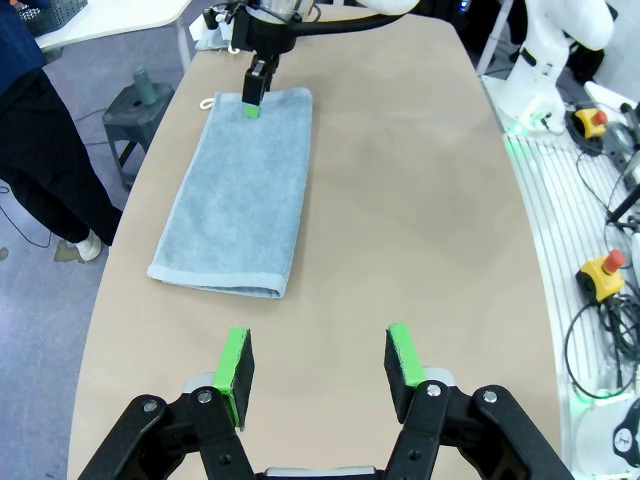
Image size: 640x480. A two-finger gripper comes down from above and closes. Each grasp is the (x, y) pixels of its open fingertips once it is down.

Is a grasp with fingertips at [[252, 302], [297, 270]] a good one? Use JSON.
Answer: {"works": false, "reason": "slips"}

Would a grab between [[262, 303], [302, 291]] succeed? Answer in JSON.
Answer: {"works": true}

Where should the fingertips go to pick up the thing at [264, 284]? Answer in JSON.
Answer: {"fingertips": [[266, 311], [283, 261]]}

